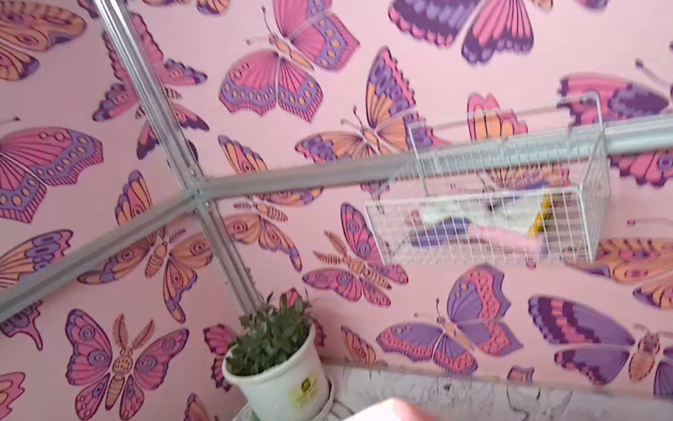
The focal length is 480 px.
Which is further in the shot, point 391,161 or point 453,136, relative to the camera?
point 391,161

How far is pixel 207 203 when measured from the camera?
1.098m

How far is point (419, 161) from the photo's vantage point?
738mm

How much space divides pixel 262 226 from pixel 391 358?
0.367m

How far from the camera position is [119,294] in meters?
0.983

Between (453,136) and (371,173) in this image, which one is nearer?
(453,136)

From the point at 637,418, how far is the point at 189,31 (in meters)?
0.954

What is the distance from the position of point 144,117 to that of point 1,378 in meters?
0.479

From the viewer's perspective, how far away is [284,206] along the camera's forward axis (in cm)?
98.1

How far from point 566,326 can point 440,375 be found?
11.60 inches

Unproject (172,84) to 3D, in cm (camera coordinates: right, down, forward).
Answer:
(-29.5, -22.1, 102.6)

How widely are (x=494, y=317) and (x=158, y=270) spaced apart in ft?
2.175

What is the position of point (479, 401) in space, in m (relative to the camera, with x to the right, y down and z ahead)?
(0.249, 0.308, 0.783)

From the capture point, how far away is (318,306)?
1.049 metres

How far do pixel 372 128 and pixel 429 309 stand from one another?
327 millimetres

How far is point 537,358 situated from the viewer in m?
0.765

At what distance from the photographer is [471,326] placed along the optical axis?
32.47 inches

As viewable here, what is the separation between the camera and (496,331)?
79.6 centimetres

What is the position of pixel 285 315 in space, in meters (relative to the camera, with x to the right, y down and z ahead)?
(-0.083, 0.181, 0.922)

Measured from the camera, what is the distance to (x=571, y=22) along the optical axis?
0.551 meters

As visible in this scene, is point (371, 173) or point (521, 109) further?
point (371, 173)

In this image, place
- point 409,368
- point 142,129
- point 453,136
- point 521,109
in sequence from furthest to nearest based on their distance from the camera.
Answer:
1. point 142,129
2. point 409,368
3. point 453,136
4. point 521,109

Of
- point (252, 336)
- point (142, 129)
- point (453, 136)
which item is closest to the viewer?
point (453, 136)
